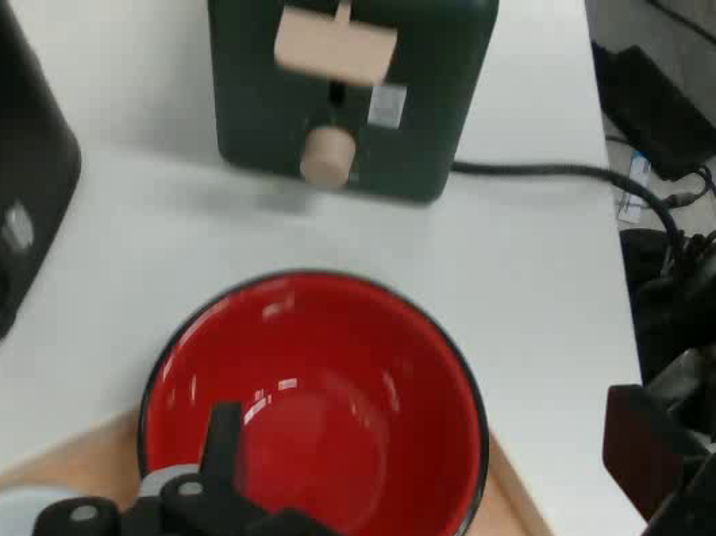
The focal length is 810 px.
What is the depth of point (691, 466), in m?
0.141
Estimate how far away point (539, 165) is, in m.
0.478
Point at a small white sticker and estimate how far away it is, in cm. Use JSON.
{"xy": [387, 97], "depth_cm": 39.2}
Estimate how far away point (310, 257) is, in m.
0.463
